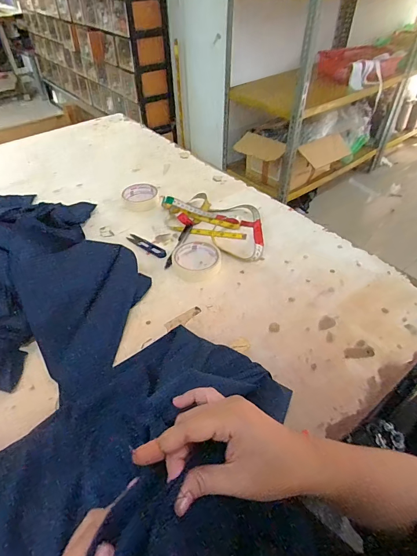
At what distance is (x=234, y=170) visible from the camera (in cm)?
202.3

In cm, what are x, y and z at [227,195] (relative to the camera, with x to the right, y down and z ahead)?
(4.4, -19.4, 80.5)

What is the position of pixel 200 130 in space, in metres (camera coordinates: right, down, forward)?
(-0.053, -0.930, 2.161)

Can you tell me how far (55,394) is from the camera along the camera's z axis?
0.460m

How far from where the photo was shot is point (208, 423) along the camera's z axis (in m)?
0.241

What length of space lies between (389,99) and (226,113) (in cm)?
122.1

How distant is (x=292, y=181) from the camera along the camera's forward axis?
175.3 centimetres

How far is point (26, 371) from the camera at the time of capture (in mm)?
485

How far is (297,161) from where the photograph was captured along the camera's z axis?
170.4cm

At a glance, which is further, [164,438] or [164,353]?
[164,353]

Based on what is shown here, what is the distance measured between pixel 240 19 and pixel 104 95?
128.1 centimetres

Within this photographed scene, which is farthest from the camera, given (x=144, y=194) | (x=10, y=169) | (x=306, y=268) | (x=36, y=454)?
(x=10, y=169)

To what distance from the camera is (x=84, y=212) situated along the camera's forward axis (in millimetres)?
750

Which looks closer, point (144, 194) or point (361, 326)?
point (361, 326)

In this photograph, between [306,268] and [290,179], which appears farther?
[290,179]

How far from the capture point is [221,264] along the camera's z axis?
2.065 ft

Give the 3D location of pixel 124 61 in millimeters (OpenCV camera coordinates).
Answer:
(-509, -1305, 2068)

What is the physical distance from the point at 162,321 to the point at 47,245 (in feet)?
0.700

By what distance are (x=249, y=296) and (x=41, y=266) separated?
33.0cm

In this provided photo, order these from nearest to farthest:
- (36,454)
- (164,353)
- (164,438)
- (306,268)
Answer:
(164,438) < (36,454) < (164,353) < (306,268)

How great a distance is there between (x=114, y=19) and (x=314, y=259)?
213.4cm

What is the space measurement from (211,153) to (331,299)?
1.799 m

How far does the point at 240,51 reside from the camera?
66.03 inches
